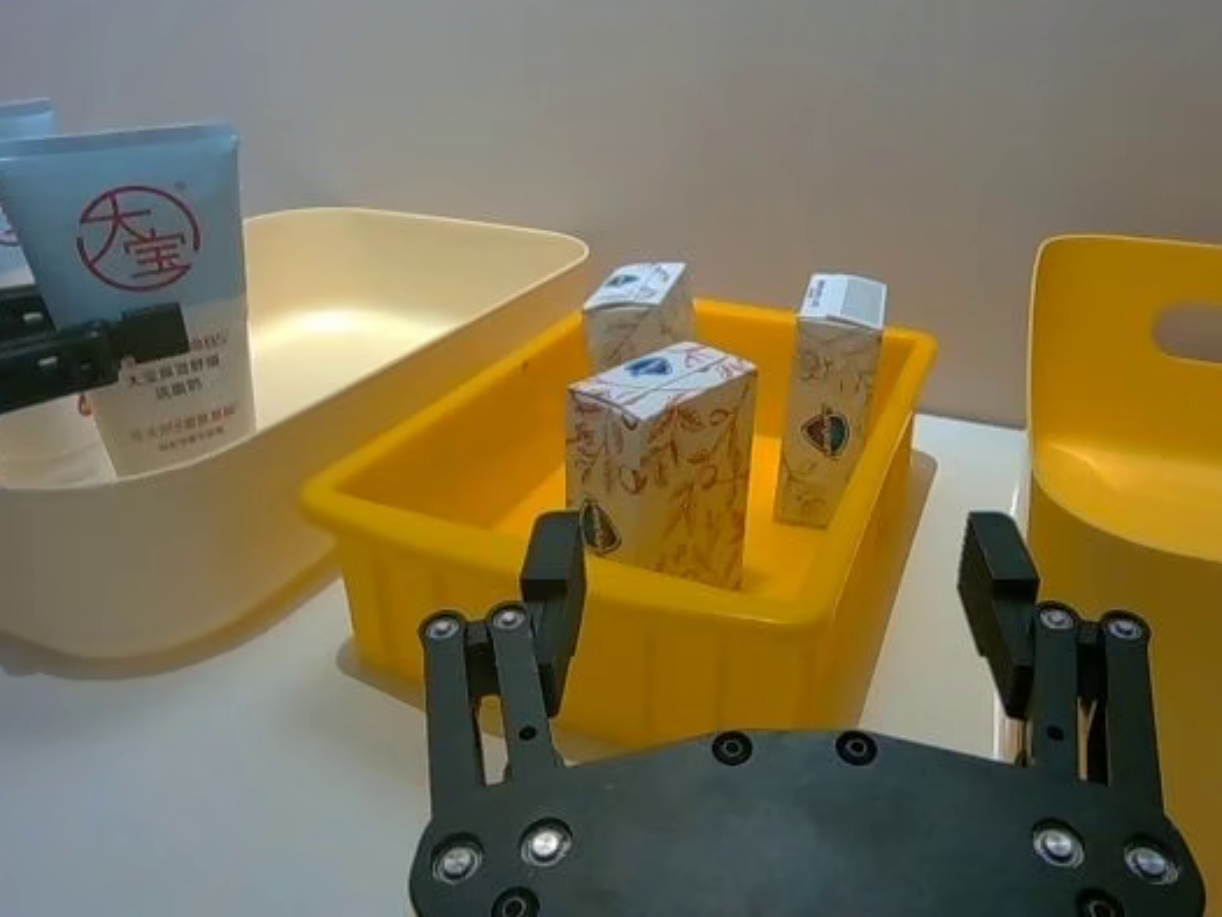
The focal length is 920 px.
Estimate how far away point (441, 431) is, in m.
0.357
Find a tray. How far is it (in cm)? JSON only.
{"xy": [811, 643], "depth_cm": 24.6}
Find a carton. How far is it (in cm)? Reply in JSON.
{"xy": [659, 429], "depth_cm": 29.1}
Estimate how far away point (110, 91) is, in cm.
67.9
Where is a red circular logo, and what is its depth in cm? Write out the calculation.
Location: (138, 231)
Endpoints: (138, 187), (138, 289)
Size in pixels = 289 - 187 = 102 px
Real size ≈ 3.8 cm
Depth = focal length × real size / size in pixels = 920 × 3.8 / 102 = 34.3 cm
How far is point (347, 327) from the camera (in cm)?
62.8
